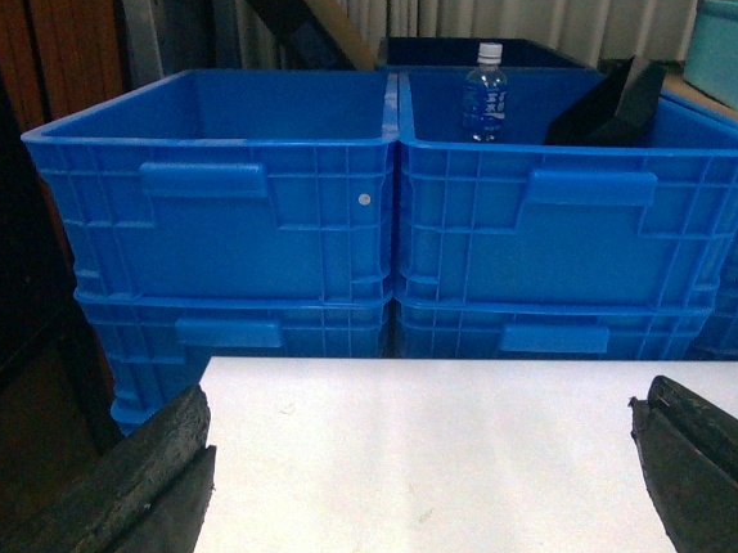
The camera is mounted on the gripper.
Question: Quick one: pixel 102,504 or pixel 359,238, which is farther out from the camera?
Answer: Pixel 359,238.

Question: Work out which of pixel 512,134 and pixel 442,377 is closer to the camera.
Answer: Pixel 442,377.

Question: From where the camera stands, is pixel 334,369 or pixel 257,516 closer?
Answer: Pixel 257,516.

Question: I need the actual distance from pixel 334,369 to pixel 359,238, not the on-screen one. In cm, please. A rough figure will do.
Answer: 13 cm.

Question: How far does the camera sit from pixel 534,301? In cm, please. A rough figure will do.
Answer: 49 cm.

